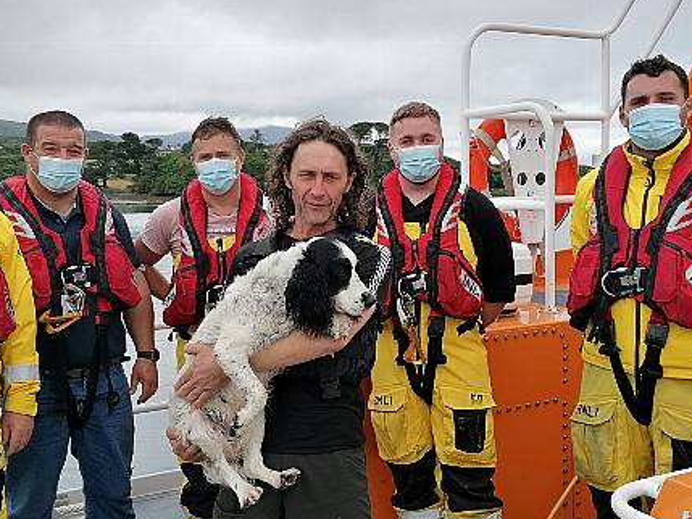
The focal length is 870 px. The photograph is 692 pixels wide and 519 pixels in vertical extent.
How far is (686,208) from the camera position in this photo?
2241mm

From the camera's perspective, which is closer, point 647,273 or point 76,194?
point 647,273

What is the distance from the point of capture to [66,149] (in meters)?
2.56

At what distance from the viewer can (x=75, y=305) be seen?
8.52 feet

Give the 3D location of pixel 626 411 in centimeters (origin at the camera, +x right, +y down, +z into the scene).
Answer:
(76, 41, 236)

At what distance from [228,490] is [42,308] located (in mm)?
1026

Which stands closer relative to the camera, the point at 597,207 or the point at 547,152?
the point at 597,207

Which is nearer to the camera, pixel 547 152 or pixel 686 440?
pixel 686 440

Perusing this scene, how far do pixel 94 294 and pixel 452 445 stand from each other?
118cm

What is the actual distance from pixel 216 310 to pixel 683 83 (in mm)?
1400

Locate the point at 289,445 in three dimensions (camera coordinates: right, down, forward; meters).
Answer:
(-0.12, 0.39, 1.83)

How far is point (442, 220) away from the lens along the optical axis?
257 centimetres

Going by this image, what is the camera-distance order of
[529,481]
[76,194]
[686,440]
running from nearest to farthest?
1. [686,440]
2. [76,194]
3. [529,481]

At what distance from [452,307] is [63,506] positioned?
7.20ft

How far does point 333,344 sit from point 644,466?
1.12m

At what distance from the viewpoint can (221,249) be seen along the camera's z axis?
9.16 feet

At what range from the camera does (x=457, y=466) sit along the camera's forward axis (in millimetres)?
2620

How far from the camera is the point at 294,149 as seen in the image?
1954mm

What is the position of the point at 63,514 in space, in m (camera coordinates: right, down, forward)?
(-1.21, 1.10, 3.70)

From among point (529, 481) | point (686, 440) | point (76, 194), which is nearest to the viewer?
point (686, 440)

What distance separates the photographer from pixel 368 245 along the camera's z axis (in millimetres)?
1852

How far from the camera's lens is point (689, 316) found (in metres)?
2.20

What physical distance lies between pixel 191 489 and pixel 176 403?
96 cm
